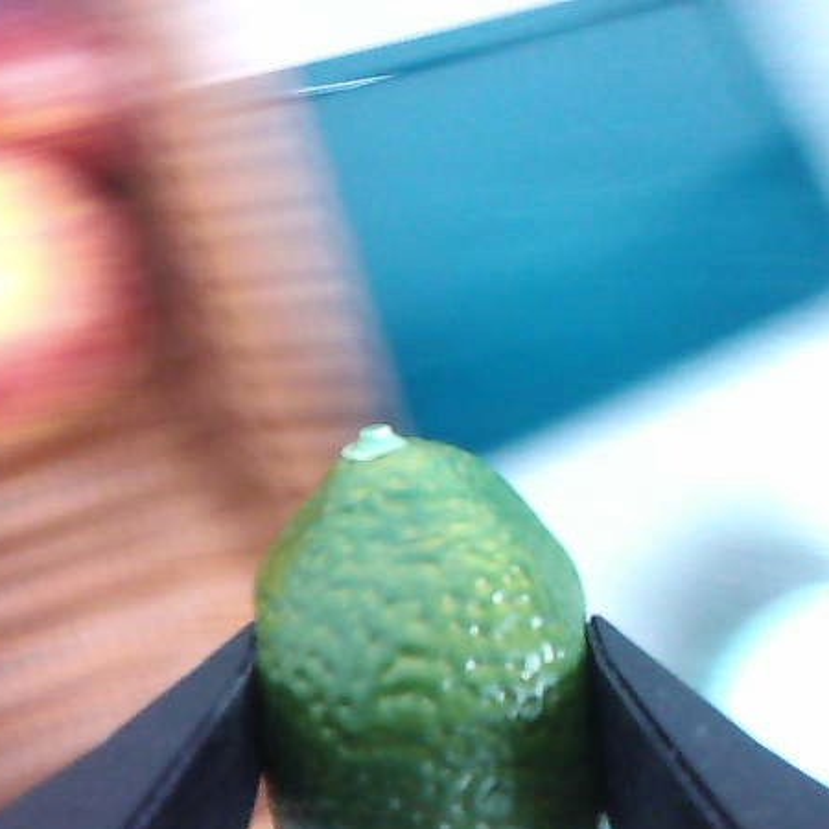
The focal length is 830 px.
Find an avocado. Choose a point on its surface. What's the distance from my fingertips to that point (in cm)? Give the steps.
Where the fingertips would meet: pixel (436, 644), depth ~ 12.3 cm
Avocado: pixel (420, 665), depth ~ 9.4 cm
Ahead = object depth - fingertip depth = 9.4 - 12.3 = -2.9 cm
Right of the fingertips ~ -0.2 cm
Down from the fingertips ~ -0.4 cm
Total distance = sqrt(ahead**2 + right**2 + down**2) = sqrt((-2.9)**2 + (-0.2)**2 + (-0.4)**2) = 2.9 cm
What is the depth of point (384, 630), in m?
0.096
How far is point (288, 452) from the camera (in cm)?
23.6
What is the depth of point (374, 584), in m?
0.099
